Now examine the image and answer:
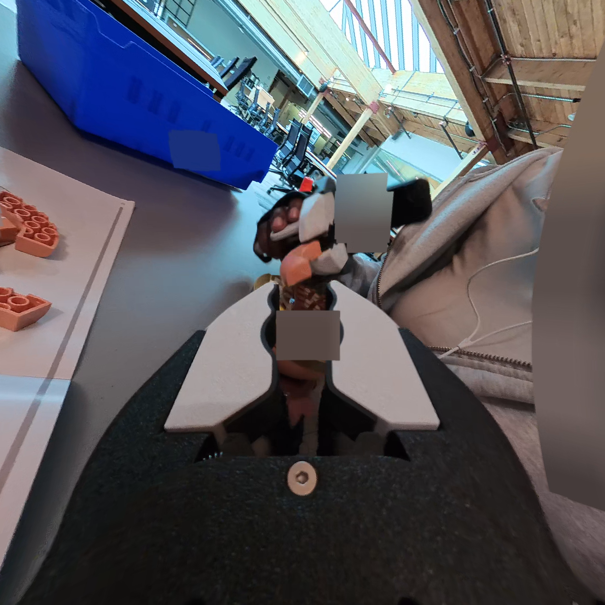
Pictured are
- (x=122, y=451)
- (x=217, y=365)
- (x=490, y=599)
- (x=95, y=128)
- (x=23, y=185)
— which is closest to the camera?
(x=490, y=599)

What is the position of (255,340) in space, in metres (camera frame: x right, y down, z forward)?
(-0.017, 0.013, 0.089)

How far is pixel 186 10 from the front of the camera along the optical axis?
4.75m

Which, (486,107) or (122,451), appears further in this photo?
(486,107)

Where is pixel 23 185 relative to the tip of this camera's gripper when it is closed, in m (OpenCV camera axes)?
(-0.202, -0.076, 0.040)

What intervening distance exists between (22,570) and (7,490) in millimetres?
25

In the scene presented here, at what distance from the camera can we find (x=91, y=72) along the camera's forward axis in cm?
24.7

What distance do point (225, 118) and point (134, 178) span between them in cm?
15.8

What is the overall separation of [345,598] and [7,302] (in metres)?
0.17

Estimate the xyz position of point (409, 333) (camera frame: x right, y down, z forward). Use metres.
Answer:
(0.038, 0.011, 0.091)

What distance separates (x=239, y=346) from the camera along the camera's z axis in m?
0.09

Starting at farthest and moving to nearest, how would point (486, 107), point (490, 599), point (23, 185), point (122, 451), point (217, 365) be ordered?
point (486, 107) > point (23, 185) > point (217, 365) > point (122, 451) > point (490, 599)

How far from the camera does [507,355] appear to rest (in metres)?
0.20

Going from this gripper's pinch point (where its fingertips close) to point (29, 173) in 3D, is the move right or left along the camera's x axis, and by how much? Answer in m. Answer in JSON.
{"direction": "left", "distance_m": 0.211}

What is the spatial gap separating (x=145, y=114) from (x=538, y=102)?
5.51m

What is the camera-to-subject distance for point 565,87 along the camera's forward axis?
288.3 centimetres

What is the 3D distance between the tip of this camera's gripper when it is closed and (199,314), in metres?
0.10

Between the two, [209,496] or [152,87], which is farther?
[152,87]

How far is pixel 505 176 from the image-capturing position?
26.0 cm

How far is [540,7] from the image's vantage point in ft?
8.87

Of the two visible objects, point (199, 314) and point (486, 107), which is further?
point (486, 107)

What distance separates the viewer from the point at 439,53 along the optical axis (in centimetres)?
366.1

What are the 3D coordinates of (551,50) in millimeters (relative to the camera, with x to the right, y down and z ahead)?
(2931, -2968, 2987)

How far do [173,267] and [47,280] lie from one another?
0.09m

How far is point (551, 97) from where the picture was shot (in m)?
3.32

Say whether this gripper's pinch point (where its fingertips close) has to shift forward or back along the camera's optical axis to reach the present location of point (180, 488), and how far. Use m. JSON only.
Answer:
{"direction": "back", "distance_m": 0.096}
